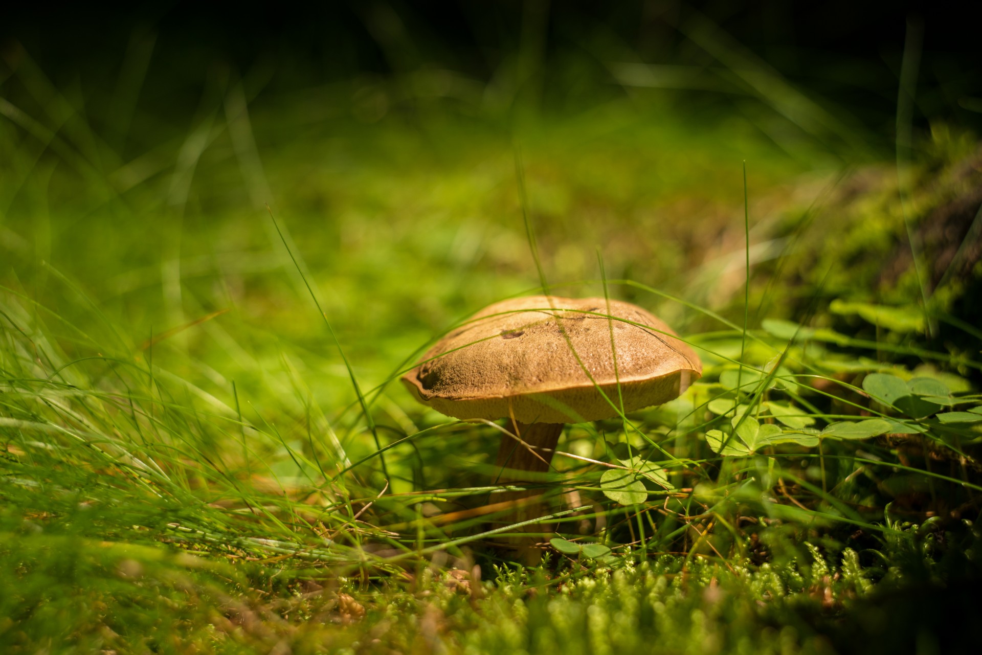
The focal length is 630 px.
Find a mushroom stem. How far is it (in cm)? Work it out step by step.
Location: (514, 473)
Edges: (522, 563), (530, 423)
Apparent size = √((530 − 522)² + (563 − 423)²) = 140 px
True size ≈ 4.3 cm
Distance from the camera = focal length × true size ÷ apparent size = 630 × 4.3 ÷ 140 = 19.4 cm
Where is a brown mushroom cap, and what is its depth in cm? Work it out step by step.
Location: (547, 363)
Edges: (403, 378), (694, 355)
Apparent size = √((694 − 403)² + (378 − 355)²) = 292 px
True size ≈ 7.8 cm
Distance from the camera = focal length × true size ÷ apparent size = 630 × 7.8 ÷ 292 = 16.8 cm
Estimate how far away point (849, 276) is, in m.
0.272
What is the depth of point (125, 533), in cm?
16.1
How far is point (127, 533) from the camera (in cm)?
16.2
